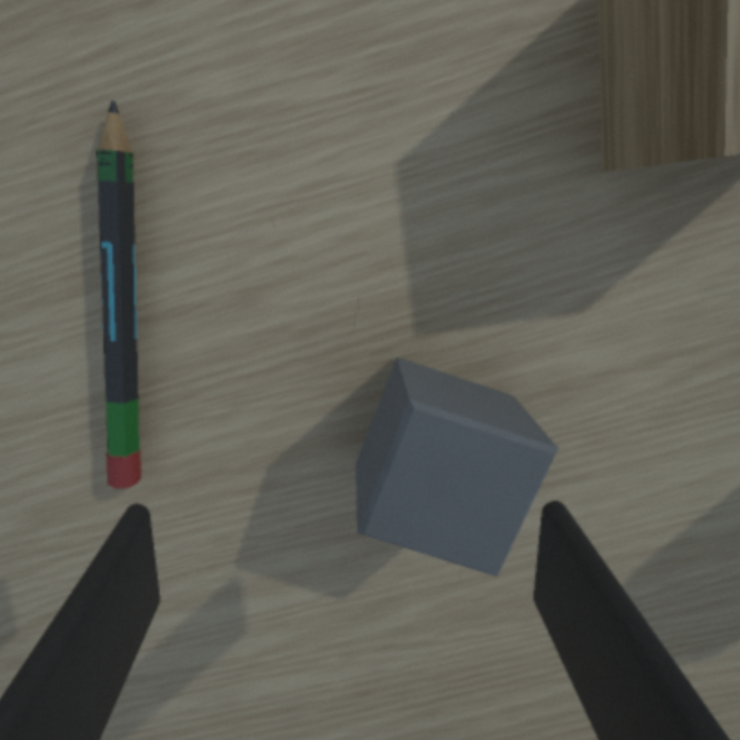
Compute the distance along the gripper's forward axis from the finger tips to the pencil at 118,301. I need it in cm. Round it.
6 cm
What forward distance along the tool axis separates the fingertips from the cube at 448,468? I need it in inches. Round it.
1 in
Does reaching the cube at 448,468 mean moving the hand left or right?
Right
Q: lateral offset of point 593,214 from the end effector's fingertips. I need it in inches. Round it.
Right 3 in
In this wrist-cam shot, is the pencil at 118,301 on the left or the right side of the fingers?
Left
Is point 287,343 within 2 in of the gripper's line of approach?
Yes
